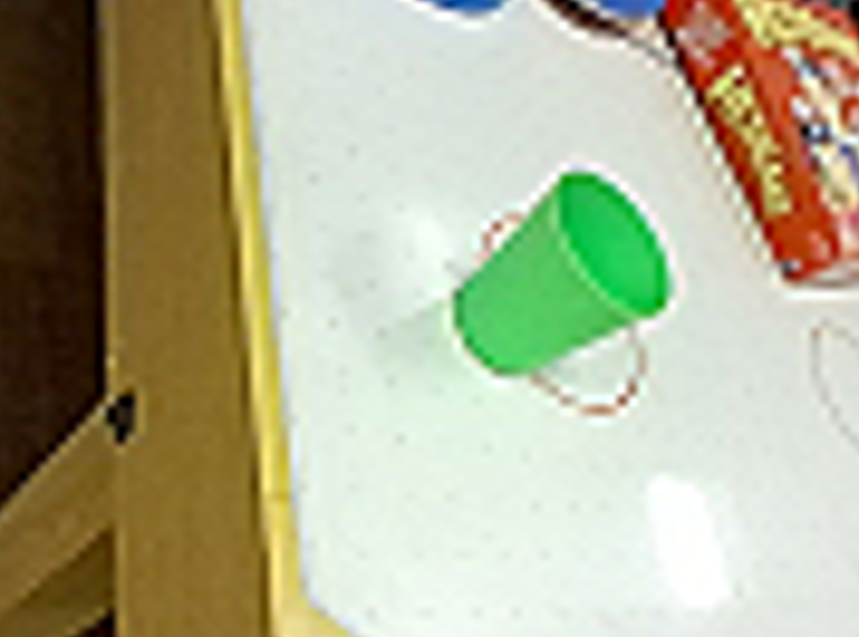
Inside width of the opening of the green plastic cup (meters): 0.077
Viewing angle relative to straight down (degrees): 49
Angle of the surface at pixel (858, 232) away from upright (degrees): 83
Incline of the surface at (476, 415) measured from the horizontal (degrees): 0
